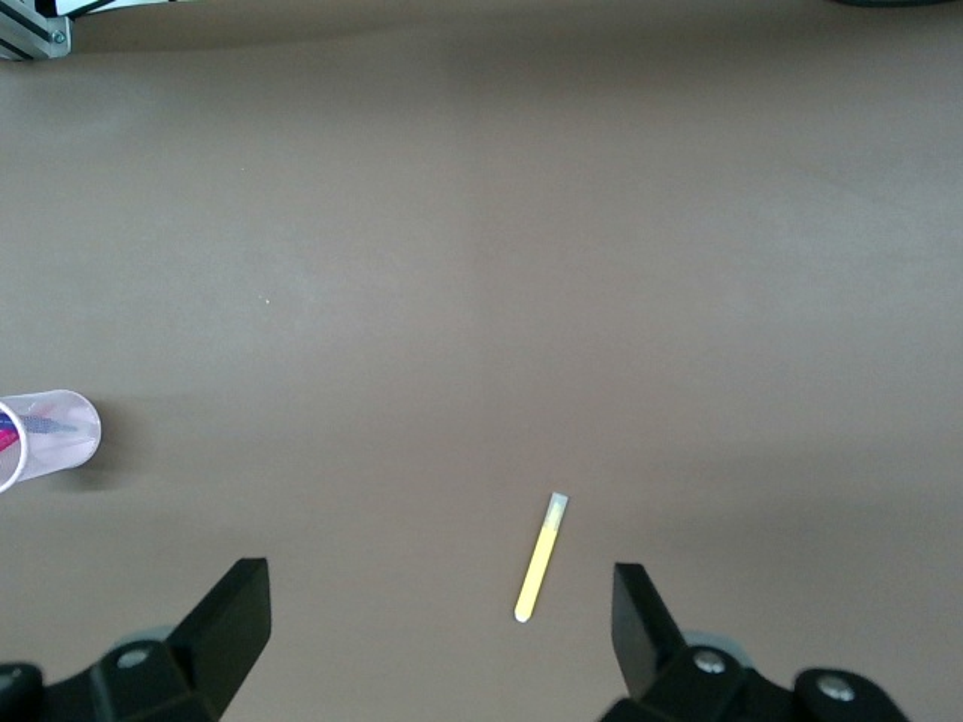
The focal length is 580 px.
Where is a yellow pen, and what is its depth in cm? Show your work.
Location: (557, 507)
Edges: (519, 622), (561, 494)
Size in the image = sqrt((561 - 519)^2 + (622 - 494)^2) = 135 px
Real size ≈ 13.5 cm
Depth = focal length * real size / size in the image = 580 * 13.5 / 135 = 58.0 cm
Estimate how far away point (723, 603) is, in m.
0.570
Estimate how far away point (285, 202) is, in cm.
58.7
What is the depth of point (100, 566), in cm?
60.3
